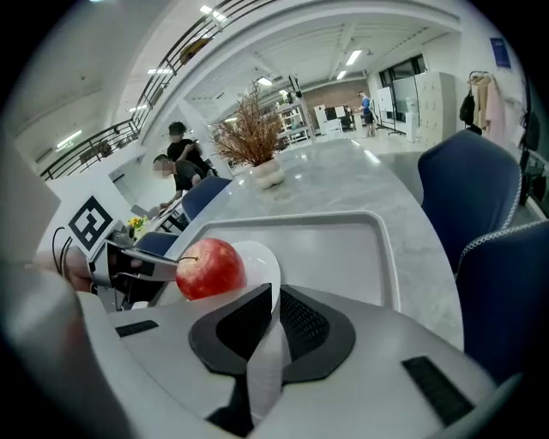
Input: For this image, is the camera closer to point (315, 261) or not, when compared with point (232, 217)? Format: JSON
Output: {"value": true}
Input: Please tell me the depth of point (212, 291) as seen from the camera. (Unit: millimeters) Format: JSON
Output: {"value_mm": 123}
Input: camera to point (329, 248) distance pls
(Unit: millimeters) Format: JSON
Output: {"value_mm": 158}
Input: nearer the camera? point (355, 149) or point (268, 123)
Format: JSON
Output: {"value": "point (268, 123)"}
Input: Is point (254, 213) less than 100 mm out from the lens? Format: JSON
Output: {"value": false}
